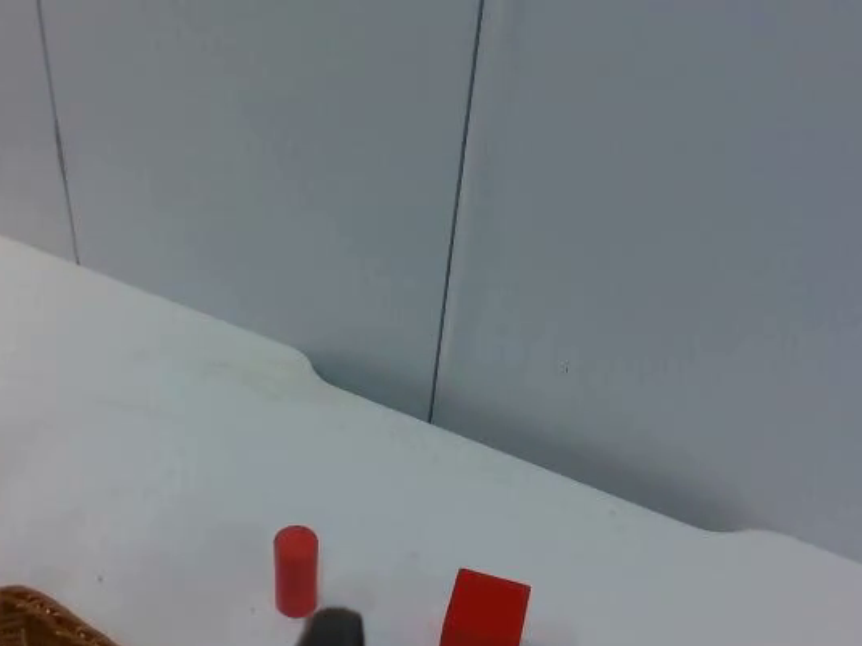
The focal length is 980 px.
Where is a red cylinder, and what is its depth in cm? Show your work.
Position in the image: (295, 545)
Opposite edges: (275, 572), (316, 572)
Size in pixels = 316 - 275 = 41 px
True size ≈ 2.6 cm
Depth = focal length · true size / size in pixels = 980 · 2.6 / 41 = 62.1 cm
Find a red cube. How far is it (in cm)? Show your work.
Position in the image: (484, 619)
Opposite edges: (444, 619), (519, 638)
Size in pixels = √((519 - 444)² + (638 - 619)²) = 77 px
True size ≈ 4.7 cm
Depth = focal length · true size / size in pixels = 980 · 4.7 / 77 = 59.8 cm
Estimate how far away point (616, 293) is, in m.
0.72
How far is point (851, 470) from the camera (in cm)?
70.9
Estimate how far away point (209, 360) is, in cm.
90.1
